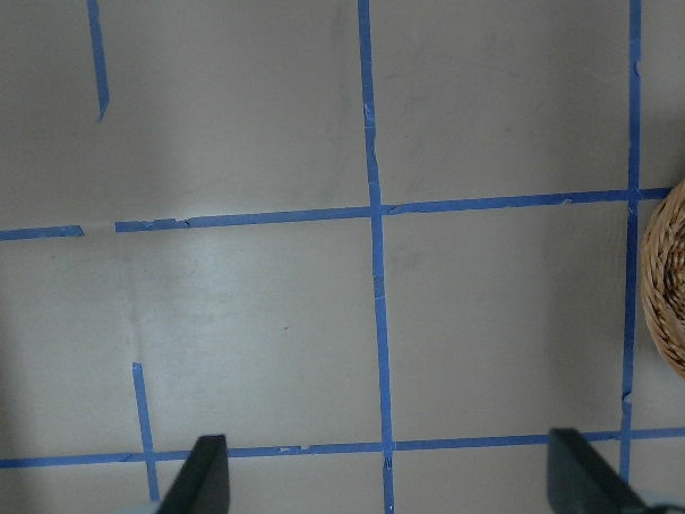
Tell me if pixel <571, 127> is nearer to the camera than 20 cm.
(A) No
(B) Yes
A
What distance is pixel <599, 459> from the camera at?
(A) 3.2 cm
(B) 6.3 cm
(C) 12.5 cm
C
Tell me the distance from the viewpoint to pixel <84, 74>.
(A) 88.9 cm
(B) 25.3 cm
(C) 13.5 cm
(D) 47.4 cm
D
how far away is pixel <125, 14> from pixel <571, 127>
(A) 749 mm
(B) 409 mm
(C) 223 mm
B
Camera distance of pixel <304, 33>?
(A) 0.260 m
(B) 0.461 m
B
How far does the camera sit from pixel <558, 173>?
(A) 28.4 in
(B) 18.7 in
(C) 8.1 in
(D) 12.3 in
B
